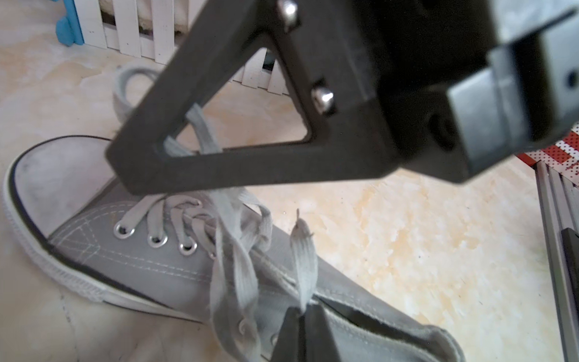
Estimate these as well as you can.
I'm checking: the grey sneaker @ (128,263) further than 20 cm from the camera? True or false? false
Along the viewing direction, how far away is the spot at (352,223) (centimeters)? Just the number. 23.6
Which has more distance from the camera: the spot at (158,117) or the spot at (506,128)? spot at (158,117)
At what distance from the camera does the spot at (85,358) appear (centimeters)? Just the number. 13.0
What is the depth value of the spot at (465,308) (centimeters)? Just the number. 22.0
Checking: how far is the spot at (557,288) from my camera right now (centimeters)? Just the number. 27.9
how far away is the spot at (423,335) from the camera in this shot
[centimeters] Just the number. 12.1
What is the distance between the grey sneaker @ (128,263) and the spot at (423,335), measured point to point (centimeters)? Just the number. 15.0
